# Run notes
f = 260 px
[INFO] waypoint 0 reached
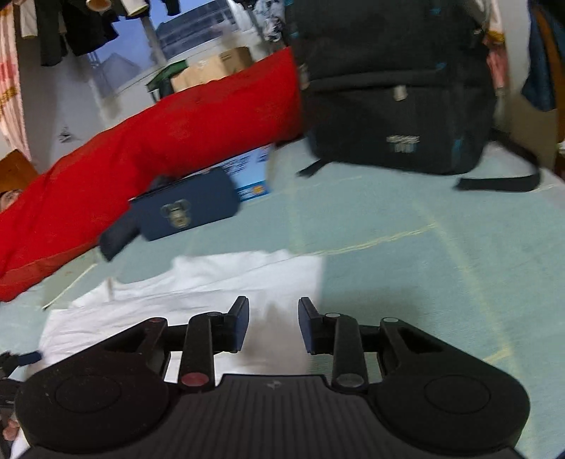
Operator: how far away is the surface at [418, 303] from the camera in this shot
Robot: 18.5 cm
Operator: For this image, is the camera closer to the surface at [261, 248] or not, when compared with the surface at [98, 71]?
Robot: Yes
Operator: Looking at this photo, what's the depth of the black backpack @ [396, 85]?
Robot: 28.5 cm
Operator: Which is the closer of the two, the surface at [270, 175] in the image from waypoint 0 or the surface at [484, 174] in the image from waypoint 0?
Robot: The surface at [484, 174] in the image from waypoint 0
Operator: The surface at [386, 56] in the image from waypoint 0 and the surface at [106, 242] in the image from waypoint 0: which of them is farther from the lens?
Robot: The surface at [106, 242] in the image from waypoint 0
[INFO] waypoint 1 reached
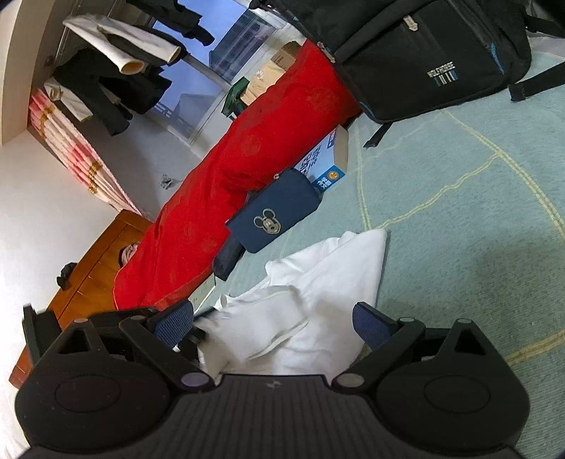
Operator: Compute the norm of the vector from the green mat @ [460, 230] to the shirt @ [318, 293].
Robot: 13.4 cm
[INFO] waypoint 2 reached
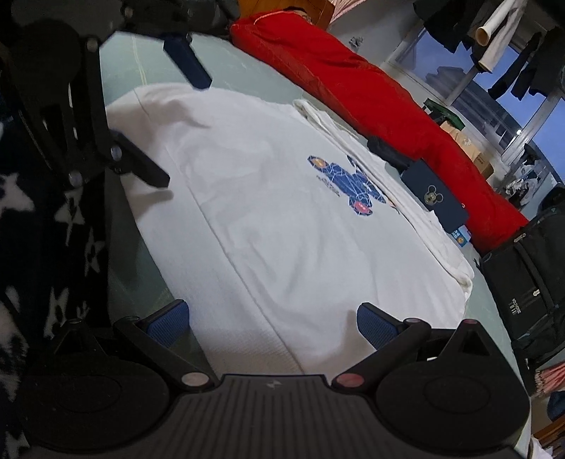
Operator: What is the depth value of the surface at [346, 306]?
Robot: 17.1 cm
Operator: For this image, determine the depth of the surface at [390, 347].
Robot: 7.0 cm
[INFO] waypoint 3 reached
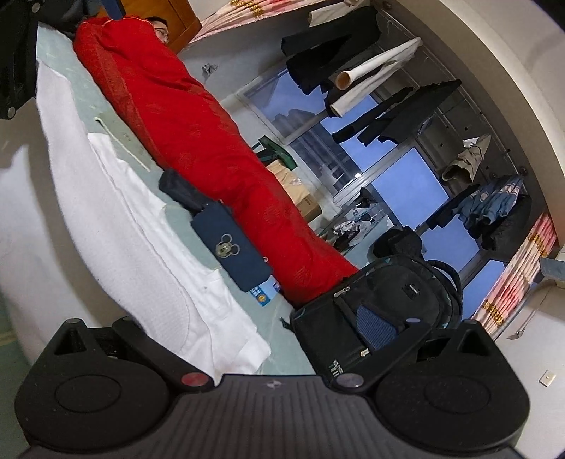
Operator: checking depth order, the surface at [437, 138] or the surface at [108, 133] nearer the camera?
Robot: The surface at [108, 133]
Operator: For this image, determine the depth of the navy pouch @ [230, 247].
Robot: 53.6 cm
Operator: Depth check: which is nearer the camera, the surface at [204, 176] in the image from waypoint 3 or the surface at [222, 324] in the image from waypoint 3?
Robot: The surface at [222, 324] in the image from waypoint 3
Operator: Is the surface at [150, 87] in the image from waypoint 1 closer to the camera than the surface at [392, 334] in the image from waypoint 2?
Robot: No
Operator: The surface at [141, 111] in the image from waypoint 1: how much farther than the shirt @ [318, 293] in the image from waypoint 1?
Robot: 158.0 cm
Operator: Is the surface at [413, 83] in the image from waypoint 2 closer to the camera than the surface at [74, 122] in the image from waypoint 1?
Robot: No
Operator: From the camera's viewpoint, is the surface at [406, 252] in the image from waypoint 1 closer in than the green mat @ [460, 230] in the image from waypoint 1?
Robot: No
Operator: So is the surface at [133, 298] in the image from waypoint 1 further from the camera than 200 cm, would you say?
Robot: No
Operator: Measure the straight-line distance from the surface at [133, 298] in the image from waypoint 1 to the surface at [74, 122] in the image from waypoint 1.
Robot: 156.5 cm
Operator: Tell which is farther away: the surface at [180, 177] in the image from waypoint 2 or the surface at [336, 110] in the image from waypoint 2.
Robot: The surface at [336, 110] in the image from waypoint 2
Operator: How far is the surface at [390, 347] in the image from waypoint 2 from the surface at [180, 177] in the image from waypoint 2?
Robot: 16.5 cm
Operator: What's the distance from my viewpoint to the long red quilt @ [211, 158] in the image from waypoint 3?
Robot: 69.3 cm
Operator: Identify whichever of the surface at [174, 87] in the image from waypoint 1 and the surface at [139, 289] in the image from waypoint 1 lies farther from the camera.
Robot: The surface at [174, 87] in the image from waypoint 1
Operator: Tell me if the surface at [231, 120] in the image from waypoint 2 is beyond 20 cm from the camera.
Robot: Yes
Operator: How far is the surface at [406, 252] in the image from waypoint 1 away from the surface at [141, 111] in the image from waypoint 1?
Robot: 230.8 cm
